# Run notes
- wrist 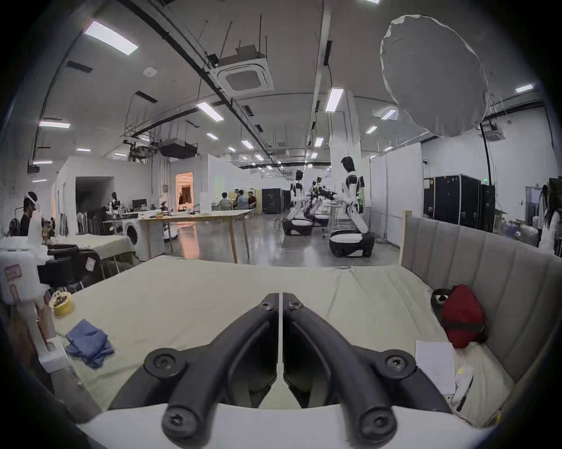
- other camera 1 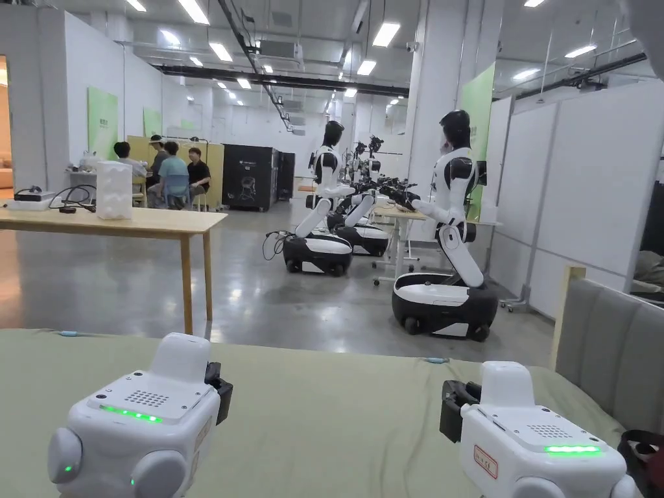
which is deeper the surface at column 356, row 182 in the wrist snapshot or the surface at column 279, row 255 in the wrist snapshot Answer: The surface at column 279, row 255 in the wrist snapshot.
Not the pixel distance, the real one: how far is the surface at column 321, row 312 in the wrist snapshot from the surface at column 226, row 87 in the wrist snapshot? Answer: Around 3.86 meters.
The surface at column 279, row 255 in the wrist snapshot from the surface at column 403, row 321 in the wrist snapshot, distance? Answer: Around 2.33 meters.
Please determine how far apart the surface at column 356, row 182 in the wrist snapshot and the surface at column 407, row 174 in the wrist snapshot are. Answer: Around 1.02 meters.
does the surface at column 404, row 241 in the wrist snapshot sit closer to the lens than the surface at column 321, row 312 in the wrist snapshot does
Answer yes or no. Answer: No.
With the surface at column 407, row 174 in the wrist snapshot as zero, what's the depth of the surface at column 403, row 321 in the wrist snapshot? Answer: Around -1.70 meters.
